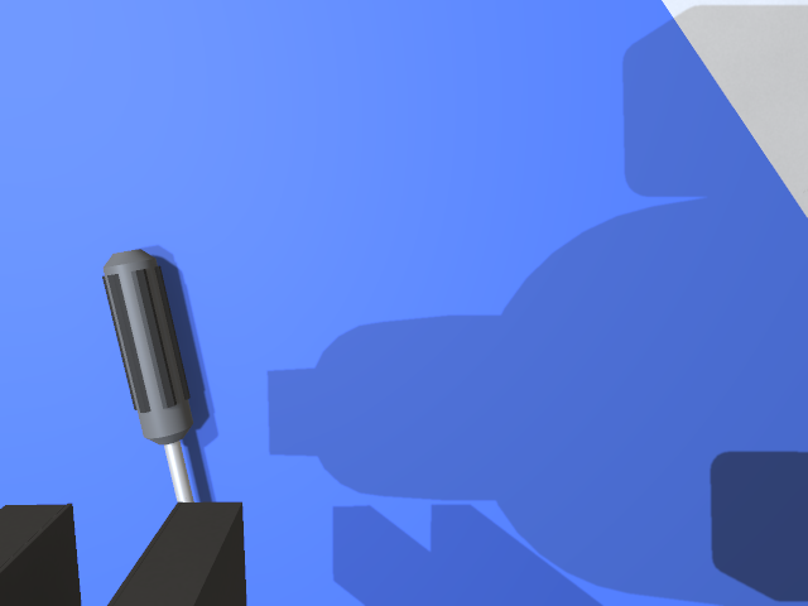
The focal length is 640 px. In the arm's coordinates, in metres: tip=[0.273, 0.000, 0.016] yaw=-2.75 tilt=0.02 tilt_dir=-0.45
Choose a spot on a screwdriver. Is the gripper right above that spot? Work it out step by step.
Screwdriver: at (150, 356)
Spot straight below the gripper: (239, 418)
Offset right in the image ≈ -0.019 m
Offset up in the image ≈ 0.020 m
Image right, in the arm's axes = (cos(yaw), sin(yaw)) = (cos(-2.75), sin(-2.75)) = (-0.924, -0.382)
Image up, in the arm's axes = (-sin(yaw), cos(yaw)) = (0.382, -0.924)
Move = offset right × image right + offset up × image up = -0.019 × (-0.924, -0.382) + 0.020 × (0.382, -0.924) = (0.025, -0.011) m
New position = tip + move = (0.273, 0.000) + (0.025, -0.011) = (0.298, -0.011) m
Length of the move = √(0.025² + (-0.011)²) = 0.027 m
Lined up (within 0.02 m)? 0.027 ≥ 0.02, so no
